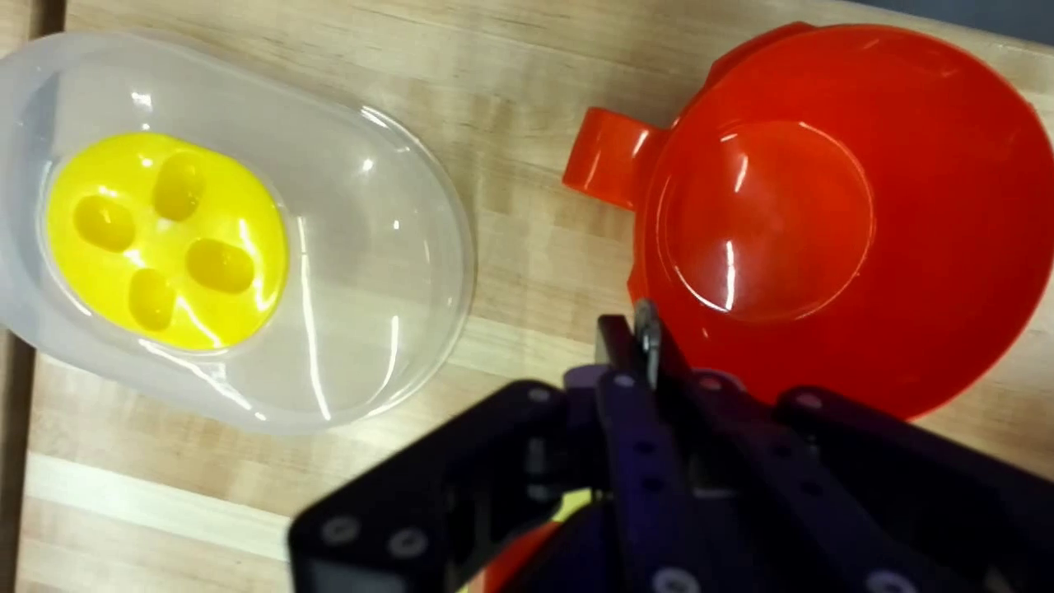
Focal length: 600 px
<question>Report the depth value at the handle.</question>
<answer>Around 20.9 centimeters.</answer>
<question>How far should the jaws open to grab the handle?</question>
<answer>Around 2.8 centimeters.</answer>
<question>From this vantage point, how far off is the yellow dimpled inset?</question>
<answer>Around 24.9 centimeters.</answer>
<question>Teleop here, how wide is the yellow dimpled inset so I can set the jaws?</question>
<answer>Around 10.6 centimeters.</answer>
